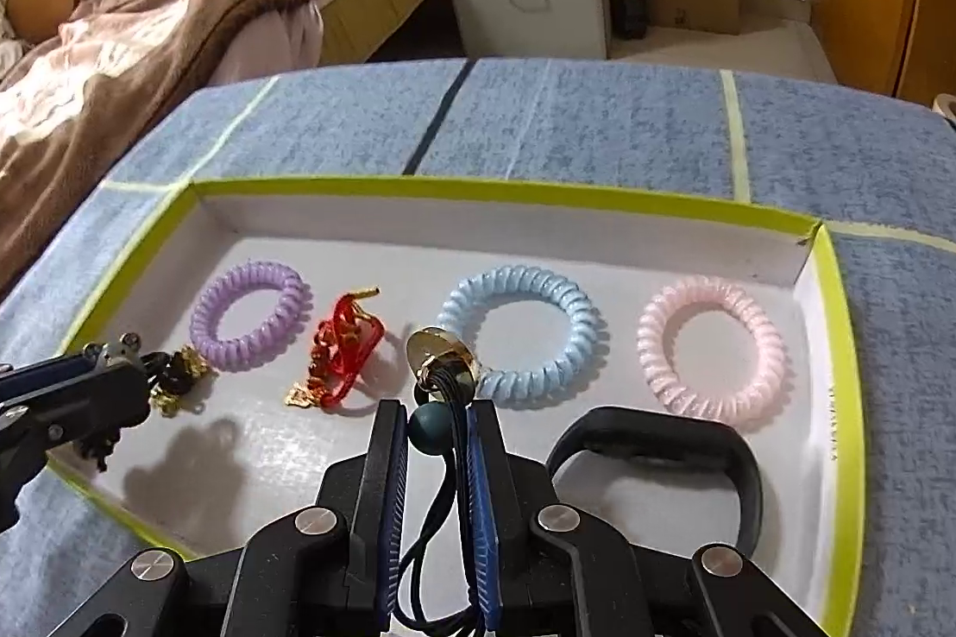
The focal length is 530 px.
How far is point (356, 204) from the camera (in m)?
0.214
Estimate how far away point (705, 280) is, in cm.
16.4
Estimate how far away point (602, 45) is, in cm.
117.6
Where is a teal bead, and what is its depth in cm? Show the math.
Position in the image: (431, 423)
Edge pixels: (430, 400), (430, 455)
Size in pixels = 455 − 400 = 55 px
True size ≈ 1.2 cm
Distance = focal length × true size ÷ size in pixels = 530 × 1.2 ÷ 55 = 11.6 cm
